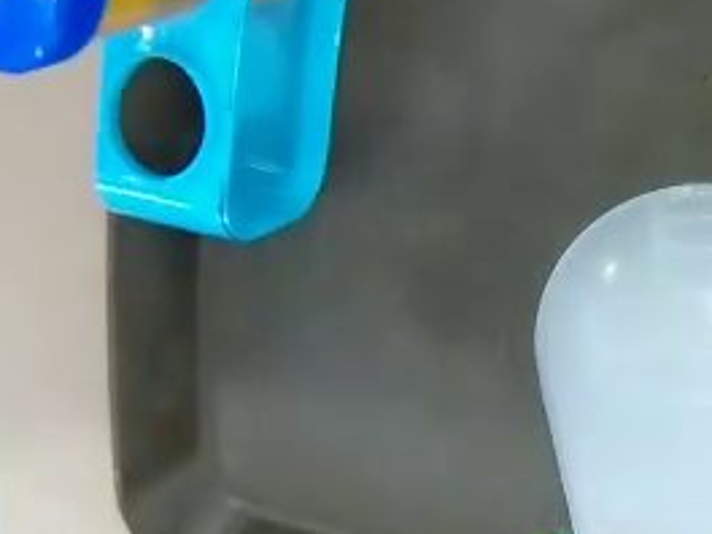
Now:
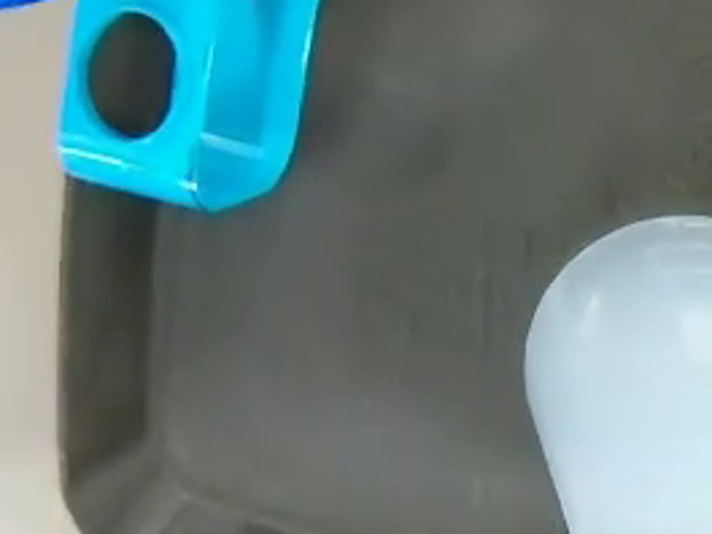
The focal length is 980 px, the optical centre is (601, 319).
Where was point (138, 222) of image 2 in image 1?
[179, 251]
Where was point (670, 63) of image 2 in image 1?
[684, 76]
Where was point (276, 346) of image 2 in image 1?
[318, 360]
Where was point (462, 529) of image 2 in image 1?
[503, 531]
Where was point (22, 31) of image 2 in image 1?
[60, 66]
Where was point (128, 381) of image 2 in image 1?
[178, 397]
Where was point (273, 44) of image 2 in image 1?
[297, 76]
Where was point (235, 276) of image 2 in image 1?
[276, 295]
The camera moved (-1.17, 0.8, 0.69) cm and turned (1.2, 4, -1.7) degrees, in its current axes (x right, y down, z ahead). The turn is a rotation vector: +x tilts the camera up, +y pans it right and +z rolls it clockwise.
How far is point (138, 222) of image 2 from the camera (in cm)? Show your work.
Match in image 1: (179, 251)
Lens distortion: too large to triangulate
Estimated depth ~ 26.1 cm
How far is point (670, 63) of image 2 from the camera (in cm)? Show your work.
Match in image 1: (684, 76)
Lens distortion: small
Without the rotation = (684, 76) rotated by (-1.2, -4, 1.7) degrees = (622, 100)
Disparity in x = 622 - 670 = -48 px
Pixels from centre = 622 - 601 = 21 px
Depth = (focal length * move right - pixels from centre * move ahead) / disparity = (980 * (-1.17) - 21 * 0.69) / (-48) = (-1146.6 - 14.49) / (-48) = -1161.09 / (-48) = 24.2 cm
